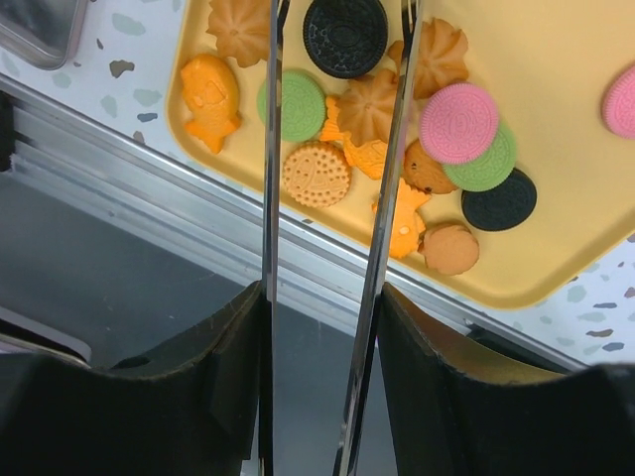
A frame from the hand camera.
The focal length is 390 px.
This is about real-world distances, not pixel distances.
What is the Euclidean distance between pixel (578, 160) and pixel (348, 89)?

14.9 cm.

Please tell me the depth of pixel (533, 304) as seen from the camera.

30.1 cm.

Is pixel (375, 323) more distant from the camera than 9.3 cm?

Yes.

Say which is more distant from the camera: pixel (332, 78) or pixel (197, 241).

Pixel (197, 241).

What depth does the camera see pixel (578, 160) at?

23.9 cm.

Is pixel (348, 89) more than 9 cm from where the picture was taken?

Yes.

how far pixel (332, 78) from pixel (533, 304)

22.5 cm.

